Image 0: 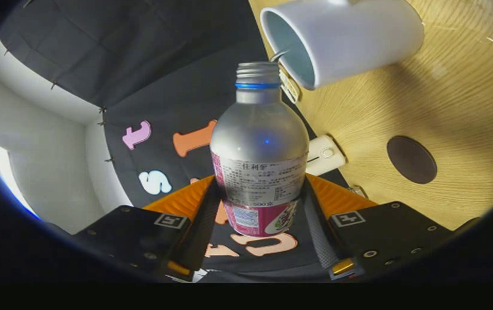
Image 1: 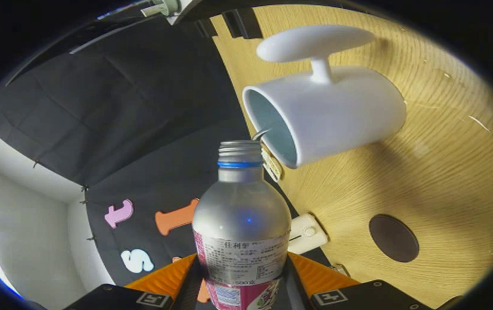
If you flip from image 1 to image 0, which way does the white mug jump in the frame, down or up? Up
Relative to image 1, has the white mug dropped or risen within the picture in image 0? Risen
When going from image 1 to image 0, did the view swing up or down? Down
